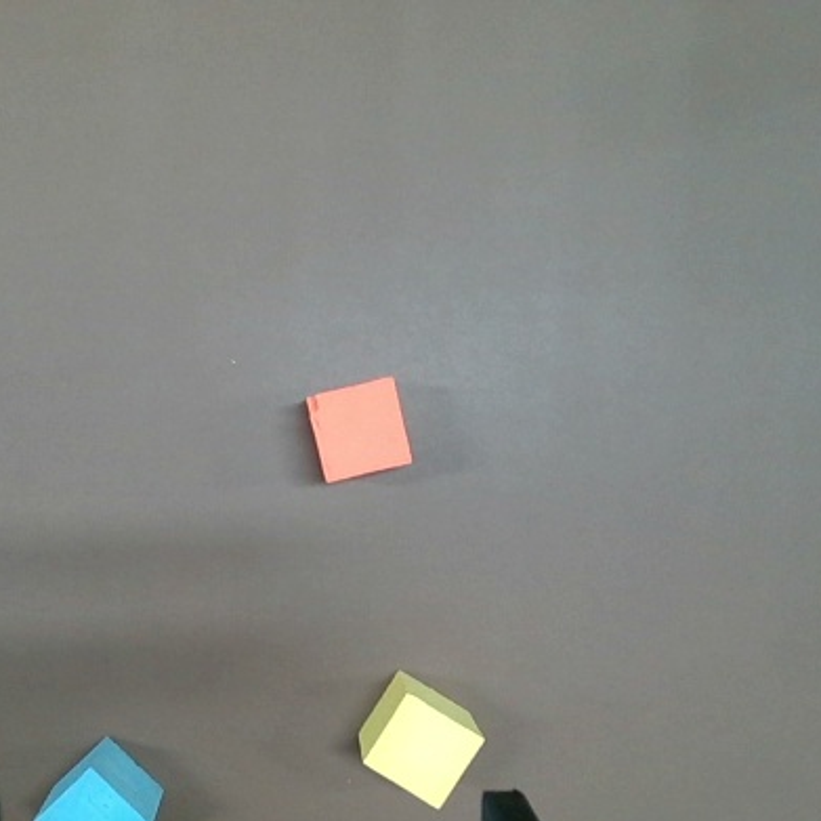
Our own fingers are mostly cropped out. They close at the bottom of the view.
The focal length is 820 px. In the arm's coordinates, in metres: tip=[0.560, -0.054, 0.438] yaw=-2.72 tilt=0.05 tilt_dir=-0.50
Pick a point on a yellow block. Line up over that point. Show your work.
Yellow block: pixel (416, 735)
Going straight down, the gripper lands at: (296, 541)
Offset right in the image ~ 0.083 m
Offset up in the image ~ -0.128 m
Image right, in the arm's axes = (cos(yaw), sin(yaw)) = (cos(-2.72), sin(-2.72)) = (-0.912, -0.409)
Image up, in the arm's axes = (-sin(yaw), cos(yaw)) = (0.409, -0.912)
Move = offset right * image right + offset up * image up = 0.083 * (-0.912, -0.409) + (-0.128) * (0.409, -0.912) = (-0.128, 0.083) m
Goal = tip + move = (0.560, -0.054) + (-0.128, 0.083) = (0.432, 0.029) m
Distance to move = sqrt((-0.128)**2 + 0.083**2) = 0.153 m
Lined up before moving (within 0.02 m)? 0.153 >= 0.02, so no
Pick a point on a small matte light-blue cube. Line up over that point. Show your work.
Small matte light-blue cube: pixel (99, 809)
Going straight down, the gripper lands at: (296, 541)
Offset right in the image ~ -0.137 m
Offset up in the image ~ -0.181 m
Image right, in the arm's axes = (cos(yaw), sin(yaw)) = (cos(-2.72), sin(-2.72)) = (-0.912, -0.409)
Image up, in the arm's axes = (-sin(yaw), cos(yaw)) = (0.409, -0.912)
Move = offset right * image right + offset up * image up = -0.137 * (-0.912, -0.409) + (-0.181) * (0.409, -0.912) = (0.051, 0.221) m
Goal = tip + move = (0.560, -0.054) + (0.051, 0.221) = (0.611, 0.167) m
Distance to move = sqrt(0.051**2 + 0.221**2) = 0.227 m
Lined up before moving (within 0.02 m)? 0.227 >= 0.02, so no
